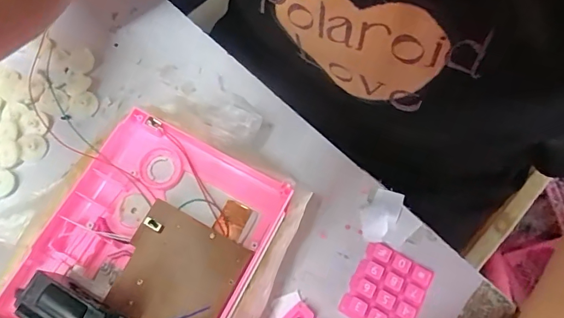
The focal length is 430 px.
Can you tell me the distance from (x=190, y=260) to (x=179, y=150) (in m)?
0.080

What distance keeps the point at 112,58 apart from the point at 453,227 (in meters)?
0.367

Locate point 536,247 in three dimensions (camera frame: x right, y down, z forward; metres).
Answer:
(0.385, 0.134, 0.702)

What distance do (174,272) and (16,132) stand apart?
7.40 inches

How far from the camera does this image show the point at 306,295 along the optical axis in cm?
31.6

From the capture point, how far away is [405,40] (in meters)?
0.239

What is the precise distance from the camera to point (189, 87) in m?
0.374

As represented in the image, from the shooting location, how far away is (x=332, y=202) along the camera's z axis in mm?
347

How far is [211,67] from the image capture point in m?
0.383

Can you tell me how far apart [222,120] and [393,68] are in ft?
0.432

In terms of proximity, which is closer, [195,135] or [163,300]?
[163,300]

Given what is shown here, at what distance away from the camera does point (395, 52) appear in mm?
248

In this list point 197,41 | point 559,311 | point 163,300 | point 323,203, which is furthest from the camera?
point 197,41

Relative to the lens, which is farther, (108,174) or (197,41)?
(197,41)

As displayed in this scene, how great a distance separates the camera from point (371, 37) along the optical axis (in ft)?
0.815

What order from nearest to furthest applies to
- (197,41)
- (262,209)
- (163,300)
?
1. (163,300)
2. (262,209)
3. (197,41)

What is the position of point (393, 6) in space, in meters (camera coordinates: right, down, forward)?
(0.058, -0.081, 0.231)

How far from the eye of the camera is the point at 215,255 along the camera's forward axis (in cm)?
28.1

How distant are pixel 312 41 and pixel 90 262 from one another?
20.6 cm

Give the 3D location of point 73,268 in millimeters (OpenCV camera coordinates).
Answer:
(-140, 73, 281)

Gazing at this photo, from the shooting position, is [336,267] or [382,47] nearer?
[382,47]

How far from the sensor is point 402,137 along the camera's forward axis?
1.383 ft

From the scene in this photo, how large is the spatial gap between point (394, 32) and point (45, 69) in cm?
29.5
